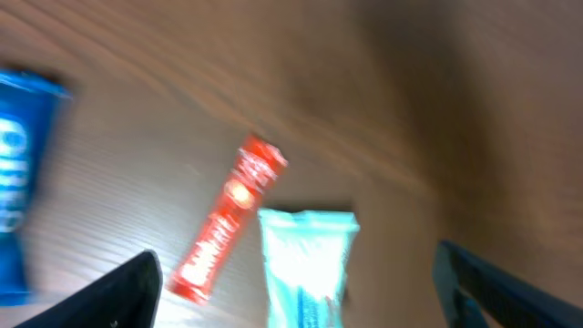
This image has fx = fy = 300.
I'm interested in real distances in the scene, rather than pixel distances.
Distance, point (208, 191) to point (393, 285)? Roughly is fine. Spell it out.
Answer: eight inches
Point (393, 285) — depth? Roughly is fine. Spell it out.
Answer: twelve inches
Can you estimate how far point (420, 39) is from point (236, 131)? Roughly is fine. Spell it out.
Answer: eight inches
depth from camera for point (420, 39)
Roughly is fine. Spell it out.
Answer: twelve inches
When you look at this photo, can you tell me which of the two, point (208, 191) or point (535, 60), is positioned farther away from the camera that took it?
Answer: point (535, 60)
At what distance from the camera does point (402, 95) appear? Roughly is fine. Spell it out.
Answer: twelve inches
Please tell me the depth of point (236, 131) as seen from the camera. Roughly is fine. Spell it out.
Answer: eleven inches
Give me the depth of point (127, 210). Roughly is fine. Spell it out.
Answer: eleven inches
